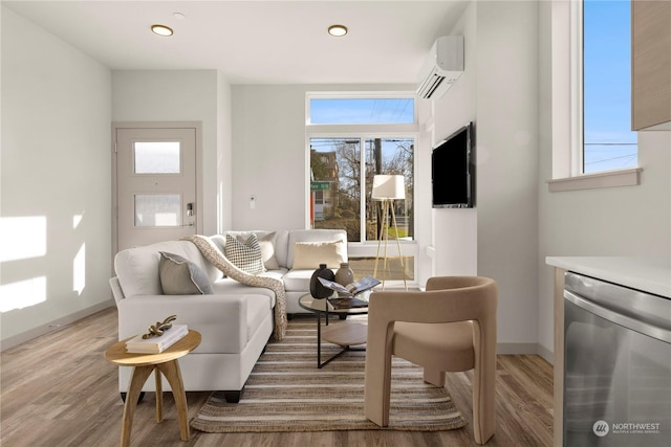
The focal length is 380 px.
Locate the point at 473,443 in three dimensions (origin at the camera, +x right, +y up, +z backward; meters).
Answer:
(0.62, -0.99, -1.71)

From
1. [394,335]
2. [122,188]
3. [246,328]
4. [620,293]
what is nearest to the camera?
[620,293]

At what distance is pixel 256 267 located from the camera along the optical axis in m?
3.72

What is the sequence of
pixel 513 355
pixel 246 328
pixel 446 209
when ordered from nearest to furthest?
pixel 246 328
pixel 513 355
pixel 446 209

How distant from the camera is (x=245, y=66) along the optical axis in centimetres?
438

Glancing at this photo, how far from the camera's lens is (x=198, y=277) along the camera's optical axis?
7.59 feet

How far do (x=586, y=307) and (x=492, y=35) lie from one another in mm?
2457

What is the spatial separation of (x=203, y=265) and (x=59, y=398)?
137 cm

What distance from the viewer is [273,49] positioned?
3926mm

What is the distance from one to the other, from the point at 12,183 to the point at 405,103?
169 inches

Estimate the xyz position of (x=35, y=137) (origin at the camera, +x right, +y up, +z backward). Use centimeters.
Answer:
(-266, 76, -336)

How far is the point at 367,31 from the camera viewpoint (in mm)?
3568

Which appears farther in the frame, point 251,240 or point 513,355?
point 251,240

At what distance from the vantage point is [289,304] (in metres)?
3.65

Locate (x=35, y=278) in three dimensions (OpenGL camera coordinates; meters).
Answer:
(-2.66, -0.49, -3.35)

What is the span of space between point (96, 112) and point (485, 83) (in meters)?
4.08

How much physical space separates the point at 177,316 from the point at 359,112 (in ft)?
12.6

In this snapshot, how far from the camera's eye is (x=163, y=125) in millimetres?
4527

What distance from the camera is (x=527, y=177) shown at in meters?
2.82

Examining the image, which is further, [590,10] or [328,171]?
[328,171]

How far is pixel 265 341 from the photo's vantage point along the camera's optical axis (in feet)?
8.91

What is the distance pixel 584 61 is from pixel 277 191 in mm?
3523
